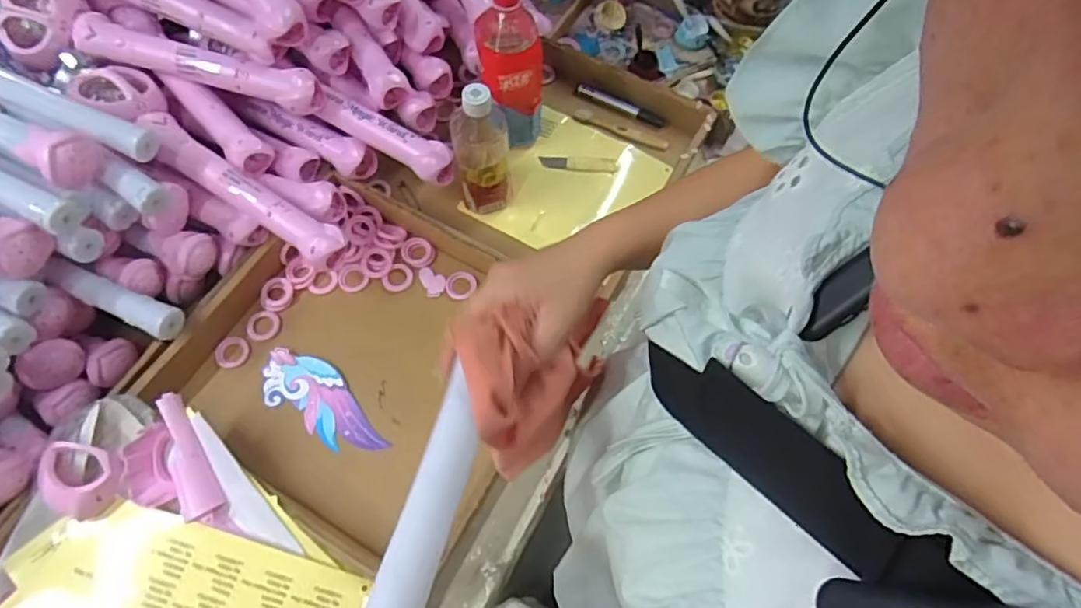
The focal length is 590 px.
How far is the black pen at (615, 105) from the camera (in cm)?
84.0
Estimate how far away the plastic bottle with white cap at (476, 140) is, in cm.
69.8
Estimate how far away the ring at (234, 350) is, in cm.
68.5
